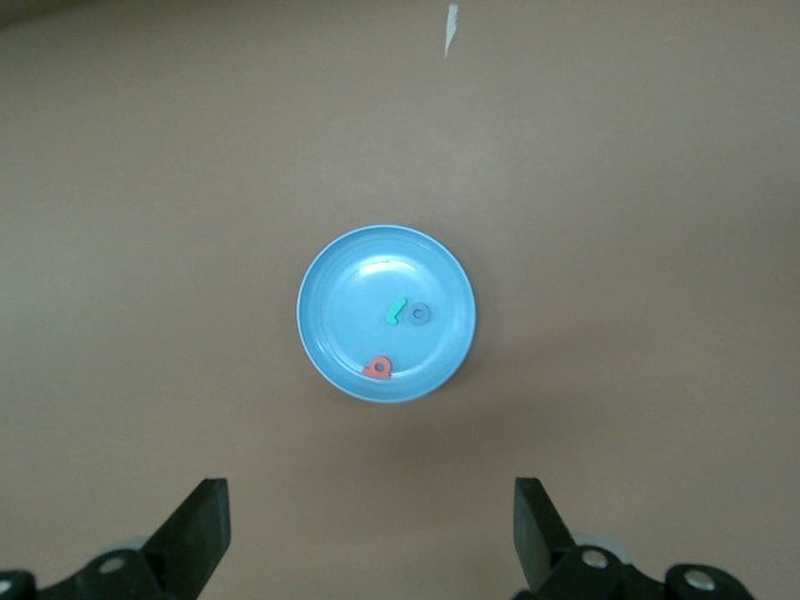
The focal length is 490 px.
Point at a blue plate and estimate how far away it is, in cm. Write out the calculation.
Location: (384, 300)
Edges: (298, 313), (475, 313)
Apparent size = 475 − 298 = 177 px
Actual size ≈ 19.7 cm
Distance = focal length × actual size / apparent size = 490 × 19.7 / 177 = 54.5 cm
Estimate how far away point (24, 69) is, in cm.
56.3
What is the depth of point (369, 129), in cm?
53.8
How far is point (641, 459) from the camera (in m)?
0.548
